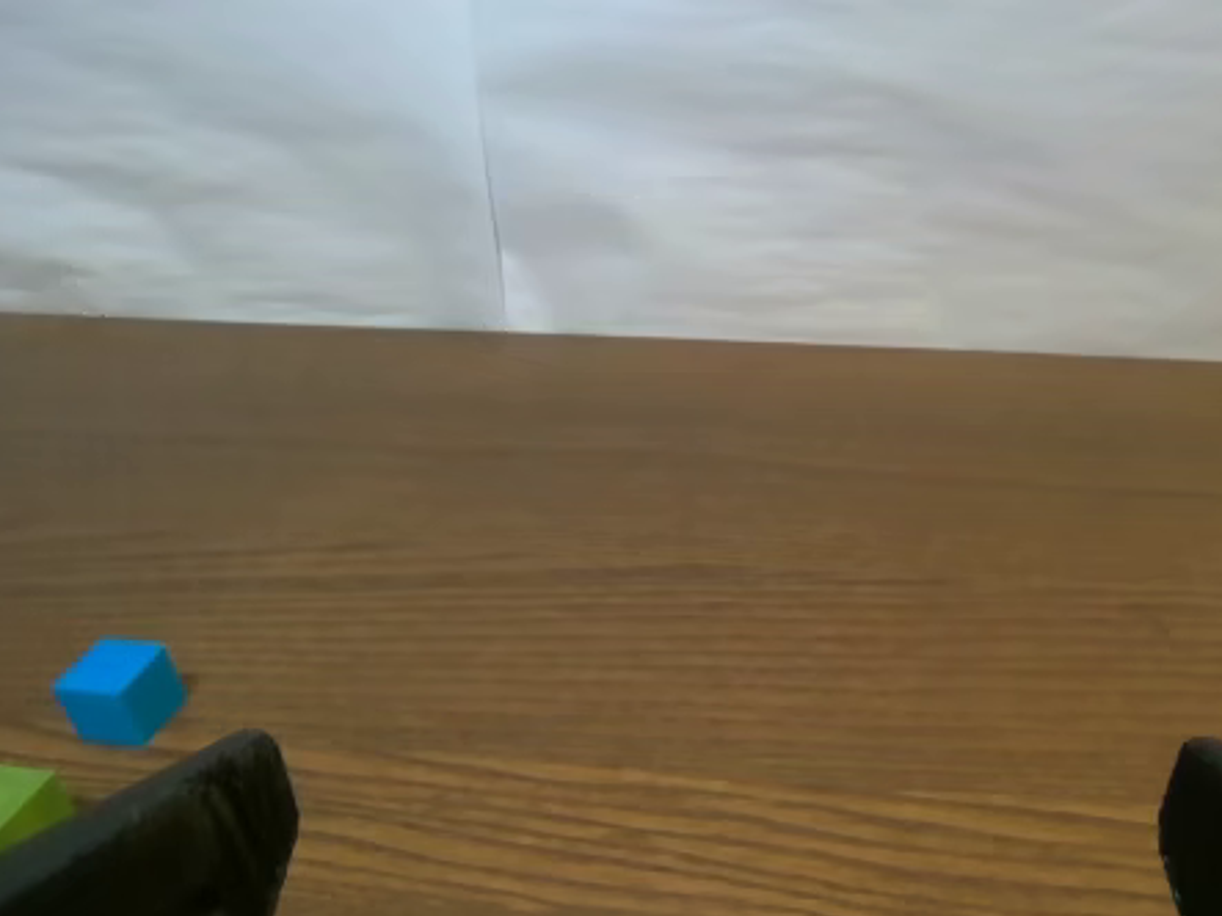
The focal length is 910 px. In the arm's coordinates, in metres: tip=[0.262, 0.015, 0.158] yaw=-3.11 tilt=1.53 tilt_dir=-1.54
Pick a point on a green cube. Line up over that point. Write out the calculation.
Green cube: at (6, 801)
Spot straight below the gripper: below the picture
Error right in the picture ≈ -0.220 m
Error up in the picture ≈ 0.115 m
Picture right, in the arm's axes = (cos(yaw), sin(yaw)) = (cos(-3.11), sin(-3.11)) = (-1.000, -0.032)
Picture up, in the arm's axes = (-sin(yaw), cos(yaw)) = (0.032, -1.000)
Move = error right * picture right + error up * picture up = -0.220 * (-1.000, -0.032) + 0.115 * (0.032, -1.000) = (0.224, -0.108) m
New position = tip + move = (0.262, 0.015) + (0.224, -0.108) = (0.486, -0.093) m
Length of the move = sqrt(0.224^2 + (-0.108)^2) = 0.249 m
Lined up to begin with (within 0.02 m)? 0.249 >= 0.02, so no
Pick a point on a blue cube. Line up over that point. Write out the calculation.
Blue cube: at (117, 691)
Spot straight below the gripper: below the picture
Error right in the picture ≈ -0.218 m
Error up in the picture ≈ 0.165 m
Picture right, in the arm's axes = (cos(yaw), sin(yaw)) = (cos(-3.11), sin(-3.11)) = (-1.000, -0.032)
Picture up, in the arm's axes = (-sin(yaw), cos(yaw)) = (0.032, -1.000)
Move = error right * picture right + error up * picture up = -0.218 * (-1.000, -0.032) + 0.165 * (0.032, -1.000) = (0.223, -0.158) m
New position = tip + move = (0.262, 0.015) + (0.223, -0.158) = (0.485, -0.143) m
Length of the move = sqrt(0.223^2 + (-0.158)^2) = 0.273 m
Lined up to begin with (within 0.02 m)? 0.273 >= 0.02, so no
